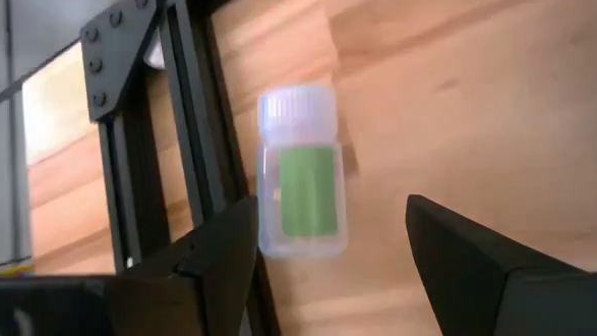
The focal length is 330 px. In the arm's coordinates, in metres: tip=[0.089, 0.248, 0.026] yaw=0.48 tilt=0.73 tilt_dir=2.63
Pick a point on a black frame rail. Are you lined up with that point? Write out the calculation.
Black frame rail: pixel (192, 153)
Where the gripper would land if lowered straight down: (355, 217)
Gap right in the picture ≈ -0.070 m
Gap up in the picture ≈ 0.030 m
Picture right, in the arm's axes = (cos(yaw), sin(yaw)) = (cos(0.48), sin(0.48)) = (0.887, 0.462)
Picture up, in the arm's axes = (-sin(yaw), cos(yaw)) = (-0.462, 0.887)
Move = gap right * picture right + gap up * picture up = -0.070 * (0.887, 0.462) + 0.030 * (-0.462, 0.887) = (-0.076, -0.006) m
Goal = tip + move = (0.089, 0.248) + (-0.076, -0.006) = (0.013, 0.242) m
Length of the move = sqrt((-0.076)^2 + (-0.006)^2) = 0.076 m
Lined up (within 0.02 m)? 0.076 >= 0.02, so no
